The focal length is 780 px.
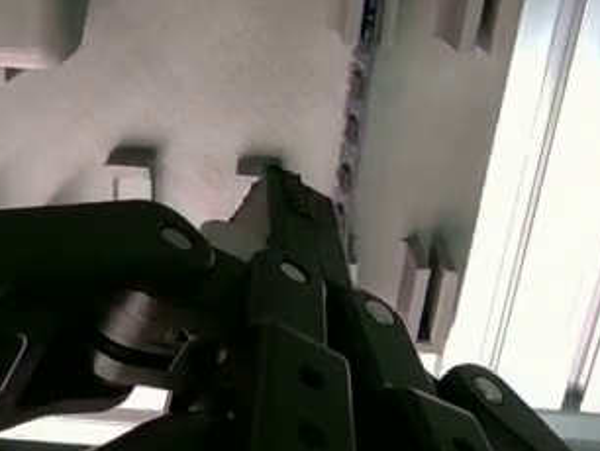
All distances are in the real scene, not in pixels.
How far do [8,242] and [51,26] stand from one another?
5.0 cm

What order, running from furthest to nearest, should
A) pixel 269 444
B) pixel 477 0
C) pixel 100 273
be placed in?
pixel 477 0 > pixel 100 273 > pixel 269 444

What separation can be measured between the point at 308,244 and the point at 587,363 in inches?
8.88

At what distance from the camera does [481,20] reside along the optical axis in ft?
0.834

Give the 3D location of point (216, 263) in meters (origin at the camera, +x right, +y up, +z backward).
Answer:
(-0.014, -0.006, -0.125)

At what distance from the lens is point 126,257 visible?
4.20 inches

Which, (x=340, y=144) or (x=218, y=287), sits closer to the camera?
(x=218, y=287)

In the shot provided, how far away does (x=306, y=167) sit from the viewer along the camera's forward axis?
28.7 cm

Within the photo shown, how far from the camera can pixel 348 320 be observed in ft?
0.422

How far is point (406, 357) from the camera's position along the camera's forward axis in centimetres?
12.4

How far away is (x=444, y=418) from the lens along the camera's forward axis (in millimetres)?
103

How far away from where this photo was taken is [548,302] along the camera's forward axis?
319 millimetres

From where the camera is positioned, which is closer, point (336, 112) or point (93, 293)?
point (93, 293)

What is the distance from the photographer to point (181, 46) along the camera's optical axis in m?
0.267

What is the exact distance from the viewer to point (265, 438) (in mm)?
81

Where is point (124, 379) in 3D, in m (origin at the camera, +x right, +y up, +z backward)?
(-0.026, -0.022, -0.110)

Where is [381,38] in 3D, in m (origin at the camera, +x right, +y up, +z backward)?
(0.024, 0.057, -0.245)

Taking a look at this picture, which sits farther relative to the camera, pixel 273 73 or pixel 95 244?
pixel 273 73

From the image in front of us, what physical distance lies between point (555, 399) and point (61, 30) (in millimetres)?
277

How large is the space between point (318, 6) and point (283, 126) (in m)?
0.042

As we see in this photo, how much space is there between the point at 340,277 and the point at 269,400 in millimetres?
55

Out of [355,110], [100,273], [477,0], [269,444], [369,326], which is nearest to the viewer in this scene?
[269,444]

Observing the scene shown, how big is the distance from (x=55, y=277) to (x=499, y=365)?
26.5cm
